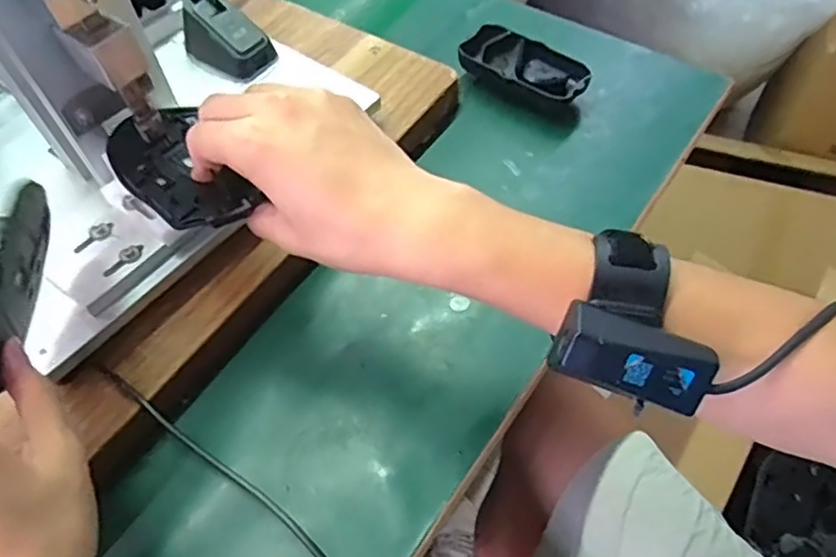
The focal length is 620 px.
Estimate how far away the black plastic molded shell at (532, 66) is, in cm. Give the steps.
Edges: (461, 42), (582, 93)
Real span ≈ 11.1 cm
Span in the image = √((582 − 461)² + (93 − 42)²) = 131 px
Distance = focal length × real span / span in the image = 620 × 11.1 / 131 = 52.5 cm
